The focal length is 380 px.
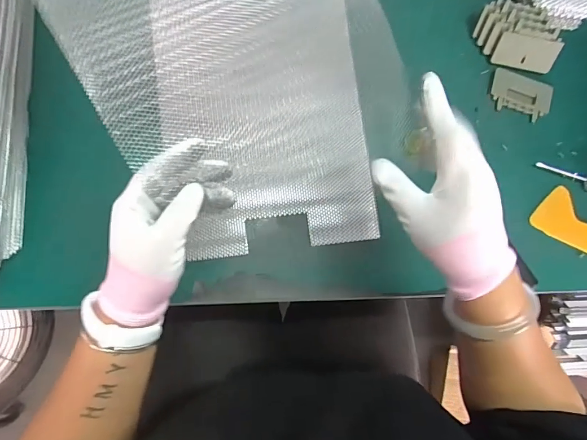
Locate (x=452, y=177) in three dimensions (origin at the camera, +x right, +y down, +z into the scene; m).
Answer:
(0.123, -0.033, 0.299)

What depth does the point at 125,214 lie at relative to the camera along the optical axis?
30.6cm

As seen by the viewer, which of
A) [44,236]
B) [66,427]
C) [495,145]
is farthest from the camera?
[495,145]

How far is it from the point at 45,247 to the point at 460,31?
0.603m

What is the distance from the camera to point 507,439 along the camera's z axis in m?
0.291

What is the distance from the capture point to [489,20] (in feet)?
1.667

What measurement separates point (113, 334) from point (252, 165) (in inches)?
9.58

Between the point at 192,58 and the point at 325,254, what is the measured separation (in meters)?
0.263

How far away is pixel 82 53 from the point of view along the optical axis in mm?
285

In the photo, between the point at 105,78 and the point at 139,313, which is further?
the point at 139,313

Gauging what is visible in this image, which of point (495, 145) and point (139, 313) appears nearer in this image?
point (139, 313)

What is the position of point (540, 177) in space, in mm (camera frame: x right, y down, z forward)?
(335, -57, 521)

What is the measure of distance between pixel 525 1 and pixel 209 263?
53.5 cm

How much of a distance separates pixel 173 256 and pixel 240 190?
17.8 cm

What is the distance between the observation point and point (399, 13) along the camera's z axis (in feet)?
1.755

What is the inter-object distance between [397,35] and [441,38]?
0.201 feet

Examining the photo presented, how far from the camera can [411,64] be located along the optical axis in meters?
0.531

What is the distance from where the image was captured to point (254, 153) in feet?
1.560

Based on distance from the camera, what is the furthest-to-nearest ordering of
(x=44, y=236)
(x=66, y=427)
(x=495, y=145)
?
(x=495, y=145) > (x=44, y=236) > (x=66, y=427)

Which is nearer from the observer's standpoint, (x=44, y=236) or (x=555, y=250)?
(x=44, y=236)

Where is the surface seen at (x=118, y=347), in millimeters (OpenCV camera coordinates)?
(-147, 107, 323)

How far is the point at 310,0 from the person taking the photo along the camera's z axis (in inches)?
17.78

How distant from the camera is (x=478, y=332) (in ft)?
1.136
